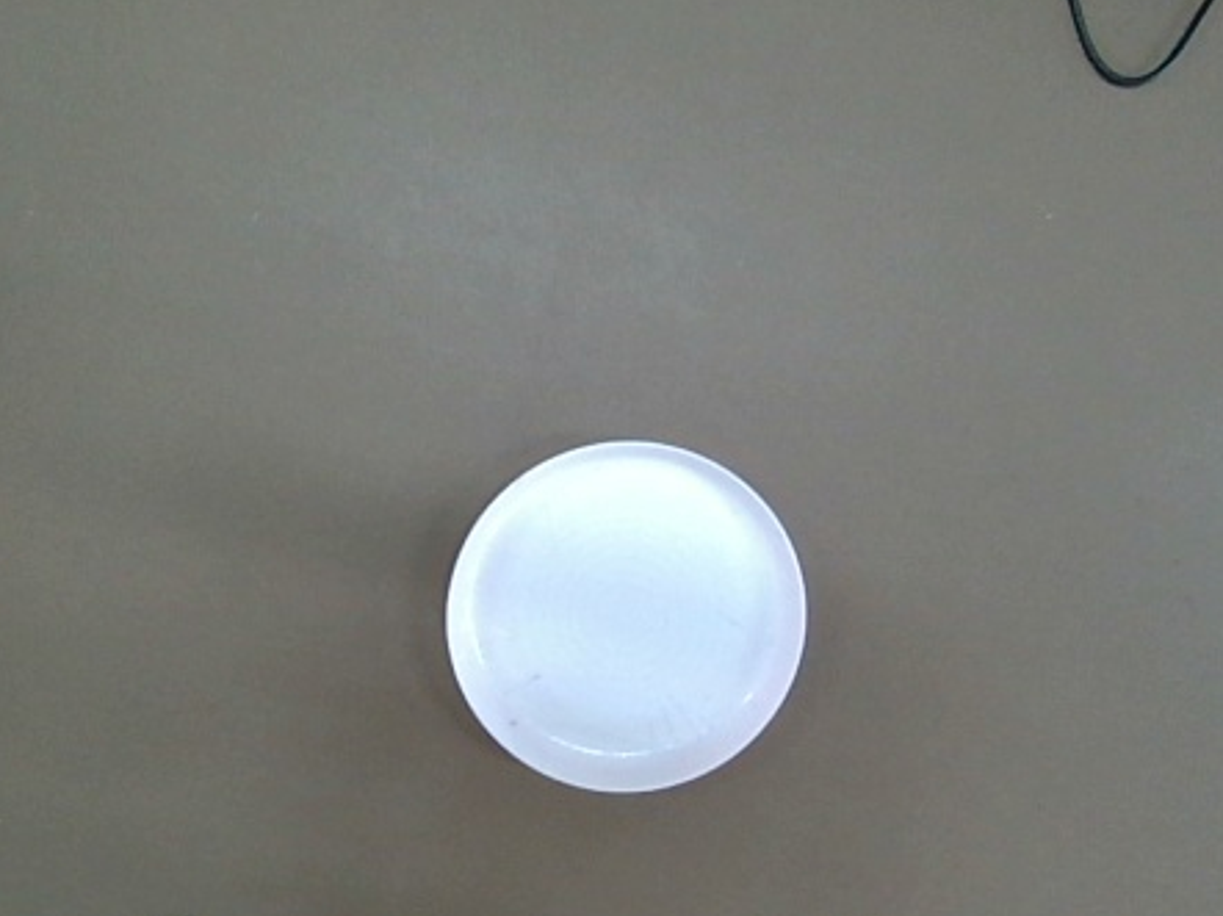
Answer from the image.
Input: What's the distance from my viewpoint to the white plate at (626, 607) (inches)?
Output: Maybe 22.3 in.
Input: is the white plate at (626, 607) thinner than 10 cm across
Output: no
